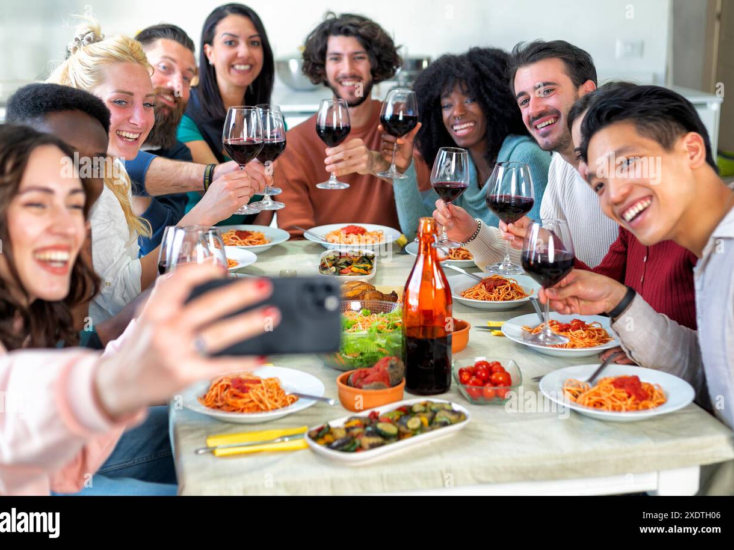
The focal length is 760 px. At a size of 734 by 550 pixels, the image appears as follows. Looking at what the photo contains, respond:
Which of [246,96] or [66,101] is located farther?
[246,96]

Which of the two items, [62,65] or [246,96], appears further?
[246,96]

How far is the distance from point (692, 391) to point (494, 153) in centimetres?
183

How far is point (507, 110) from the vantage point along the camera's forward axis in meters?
2.95

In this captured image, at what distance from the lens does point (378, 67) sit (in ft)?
10.9

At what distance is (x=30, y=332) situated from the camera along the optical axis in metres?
1.10

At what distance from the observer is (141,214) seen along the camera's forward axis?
107 inches

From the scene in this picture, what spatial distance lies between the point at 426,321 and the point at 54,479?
2.23 ft

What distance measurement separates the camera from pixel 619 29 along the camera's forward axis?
205 inches

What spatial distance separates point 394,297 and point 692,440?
29.8 inches

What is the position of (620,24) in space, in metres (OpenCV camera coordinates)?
(1.73, -1.71, 5.20)

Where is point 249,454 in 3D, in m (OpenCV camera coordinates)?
(-0.18, 0.27, 1.15)

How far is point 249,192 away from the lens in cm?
216

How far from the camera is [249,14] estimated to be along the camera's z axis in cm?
351

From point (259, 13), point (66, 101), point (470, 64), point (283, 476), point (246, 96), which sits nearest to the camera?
point (283, 476)

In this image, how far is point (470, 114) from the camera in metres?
2.98

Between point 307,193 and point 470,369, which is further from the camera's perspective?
point 307,193

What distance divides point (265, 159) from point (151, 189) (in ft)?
2.20

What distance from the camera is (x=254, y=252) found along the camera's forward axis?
251 cm

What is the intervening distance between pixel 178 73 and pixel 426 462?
2.68 m

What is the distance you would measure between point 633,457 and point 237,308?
0.73 m

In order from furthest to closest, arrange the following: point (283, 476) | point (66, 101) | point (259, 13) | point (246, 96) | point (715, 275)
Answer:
1. point (259, 13)
2. point (246, 96)
3. point (66, 101)
4. point (715, 275)
5. point (283, 476)

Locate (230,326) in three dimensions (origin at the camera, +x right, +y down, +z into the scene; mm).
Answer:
(-126, 47, 700)
